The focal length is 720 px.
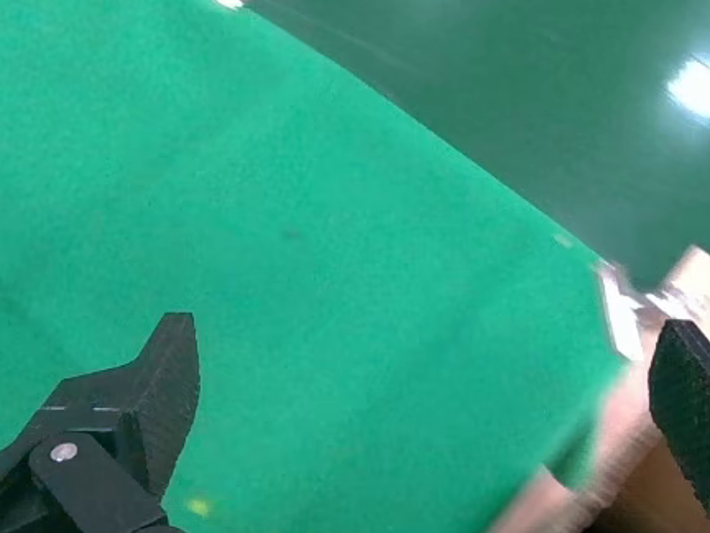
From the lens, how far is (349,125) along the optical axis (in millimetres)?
606

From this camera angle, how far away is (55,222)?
0.608m

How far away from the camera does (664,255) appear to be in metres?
0.524

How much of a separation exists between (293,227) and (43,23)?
0.353 meters

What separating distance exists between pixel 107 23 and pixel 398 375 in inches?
17.63

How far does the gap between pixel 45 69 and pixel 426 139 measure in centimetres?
36.8

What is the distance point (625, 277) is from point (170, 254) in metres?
0.352

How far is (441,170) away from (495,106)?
0.255ft

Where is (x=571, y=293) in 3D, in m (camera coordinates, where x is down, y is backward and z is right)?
(0.020, -0.521, 0.159)

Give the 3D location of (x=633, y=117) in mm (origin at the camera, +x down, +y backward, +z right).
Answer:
(-121, -577, 226)

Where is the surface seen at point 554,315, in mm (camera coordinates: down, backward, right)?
(36, -516, 146)

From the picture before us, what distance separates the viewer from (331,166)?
59.2cm

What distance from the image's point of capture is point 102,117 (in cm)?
65.0

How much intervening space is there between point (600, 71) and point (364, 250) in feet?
0.836

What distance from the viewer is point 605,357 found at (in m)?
0.498

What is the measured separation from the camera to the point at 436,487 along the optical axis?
476mm

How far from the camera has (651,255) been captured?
0.526 m

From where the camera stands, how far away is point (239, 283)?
1.834 feet
